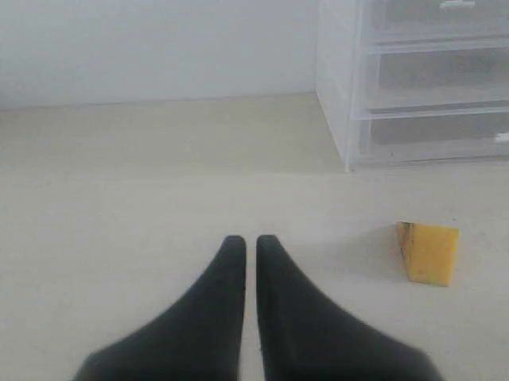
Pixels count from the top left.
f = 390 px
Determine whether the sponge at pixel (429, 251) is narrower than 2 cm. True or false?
false
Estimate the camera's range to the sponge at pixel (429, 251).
From the viewpoint of this photo, the sponge at pixel (429, 251) is 0.320 m away.
